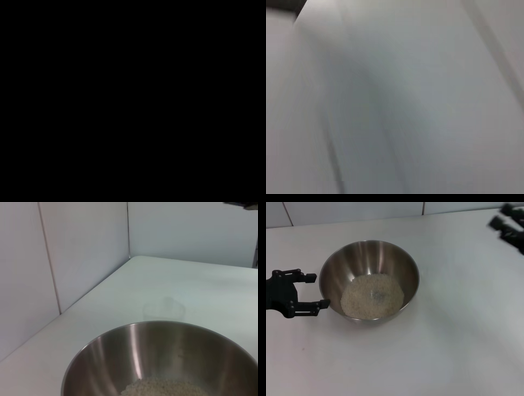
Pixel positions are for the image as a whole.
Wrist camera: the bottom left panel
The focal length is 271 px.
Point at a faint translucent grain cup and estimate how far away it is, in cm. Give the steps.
Position in the image: (163, 310)
Edge pixels: (143, 308), (185, 309)
Apparent size = sqrt((185 - 143)^2 + (309 - 308)^2) = 42 px
Real size: about 9.2 cm
Distance = focal length * real size / apparent size = 271 * 9.2 / 42 = 59.4 cm
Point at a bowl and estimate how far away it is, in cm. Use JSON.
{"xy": [134, 354], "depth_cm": 40.9}
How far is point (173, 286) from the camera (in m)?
0.691
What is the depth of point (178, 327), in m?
0.409
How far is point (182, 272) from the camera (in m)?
0.761
